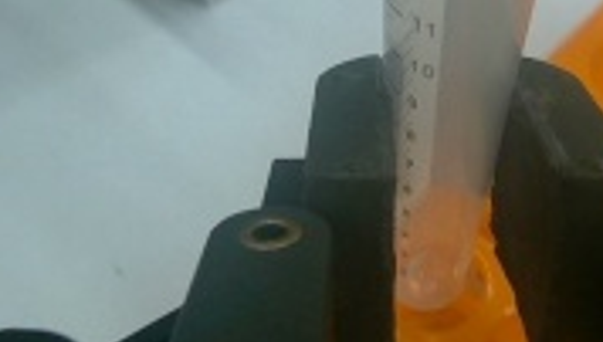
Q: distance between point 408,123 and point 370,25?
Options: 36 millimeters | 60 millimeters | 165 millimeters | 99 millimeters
165 millimeters

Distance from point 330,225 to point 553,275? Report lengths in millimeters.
25 millimeters

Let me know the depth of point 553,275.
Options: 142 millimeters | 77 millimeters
77 millimeters

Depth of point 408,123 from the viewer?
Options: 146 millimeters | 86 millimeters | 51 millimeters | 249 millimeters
86 millimeters

